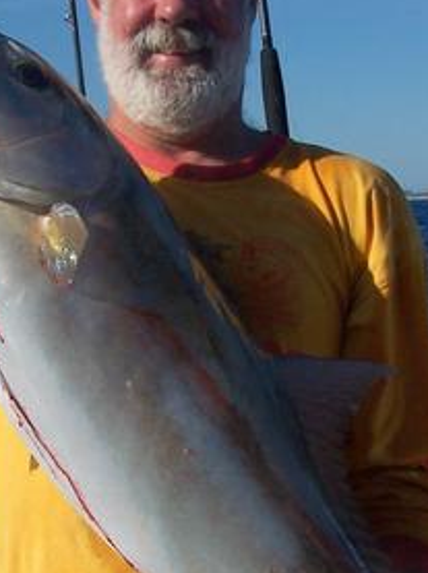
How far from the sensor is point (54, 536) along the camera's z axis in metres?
2.24

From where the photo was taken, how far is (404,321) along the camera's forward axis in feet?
8.04

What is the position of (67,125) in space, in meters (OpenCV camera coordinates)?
(-0.24, -0.26, 2.04)

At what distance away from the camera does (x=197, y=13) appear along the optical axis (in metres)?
2.48

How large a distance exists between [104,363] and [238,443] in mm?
271

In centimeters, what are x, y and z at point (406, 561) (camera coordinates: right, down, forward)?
(36, 52, 232)

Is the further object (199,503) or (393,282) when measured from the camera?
(393,282)

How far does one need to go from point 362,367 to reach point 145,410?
0.43 metres

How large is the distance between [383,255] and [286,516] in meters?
0.60

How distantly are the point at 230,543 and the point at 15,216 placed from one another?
25.0 inches

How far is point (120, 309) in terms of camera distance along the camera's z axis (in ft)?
6.57

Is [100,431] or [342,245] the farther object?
[342,245]

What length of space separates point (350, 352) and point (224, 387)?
1.48ft

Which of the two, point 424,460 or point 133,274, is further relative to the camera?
point 424,460

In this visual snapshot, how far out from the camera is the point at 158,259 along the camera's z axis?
6.74ft

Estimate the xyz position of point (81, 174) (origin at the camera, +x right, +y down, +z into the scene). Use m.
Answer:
(-0.21, -0.18, 2.03)

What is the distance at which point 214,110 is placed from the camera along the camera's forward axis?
249 cm

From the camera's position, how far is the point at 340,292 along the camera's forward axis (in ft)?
8.04

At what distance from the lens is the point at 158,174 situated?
2.50 m

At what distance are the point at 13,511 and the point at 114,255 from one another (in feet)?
1.90

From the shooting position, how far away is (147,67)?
249 cm
